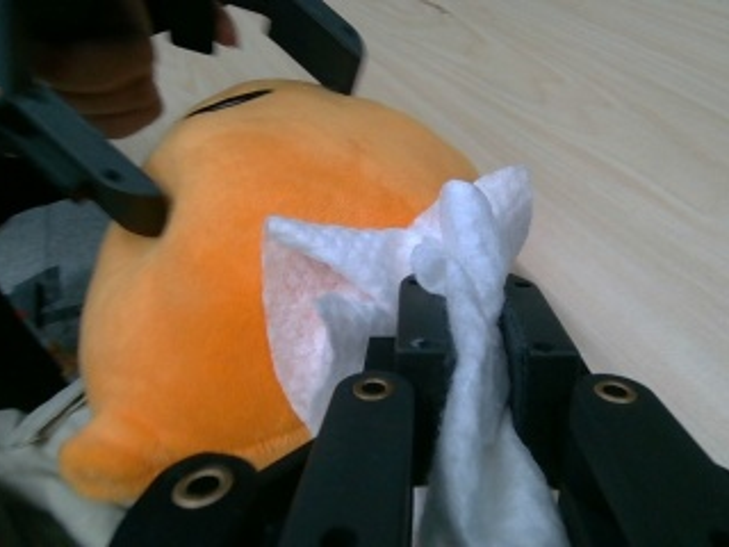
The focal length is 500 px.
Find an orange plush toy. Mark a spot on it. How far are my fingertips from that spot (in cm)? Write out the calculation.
Where the fingertips would meet: pixel (453, 302), depth ≈ 11.2 cm
Orange plush toy: pixel (285, 149), depth ≈ 13.5 cm
Ahead = object depth - fingertip depth = 13.5 - 11.2 = 2.3 cm
Right of the fingertips ≈ -4.4 cm
Down from the fingertips ≈ -4.0 cm
Straight-line distance = √(ahead² + right² + down²) = √(2.3² + (-4.4)² + (-4.0)²) = 6.4 cm
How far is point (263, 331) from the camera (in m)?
0.107
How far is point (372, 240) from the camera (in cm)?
10.2
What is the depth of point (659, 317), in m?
0.183
